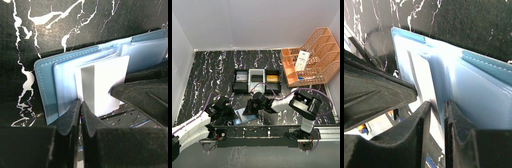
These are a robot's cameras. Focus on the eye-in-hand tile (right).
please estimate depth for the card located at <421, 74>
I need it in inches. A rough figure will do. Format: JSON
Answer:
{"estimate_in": 6}
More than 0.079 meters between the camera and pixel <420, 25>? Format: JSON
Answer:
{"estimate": true}
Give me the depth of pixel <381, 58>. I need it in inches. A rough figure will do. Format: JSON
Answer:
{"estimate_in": 11}
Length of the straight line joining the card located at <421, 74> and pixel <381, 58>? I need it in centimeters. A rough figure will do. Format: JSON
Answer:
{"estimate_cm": 14}
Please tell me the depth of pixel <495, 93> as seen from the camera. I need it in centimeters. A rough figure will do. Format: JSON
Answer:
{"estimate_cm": 10}
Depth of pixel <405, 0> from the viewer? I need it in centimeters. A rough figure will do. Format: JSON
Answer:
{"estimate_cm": 16}
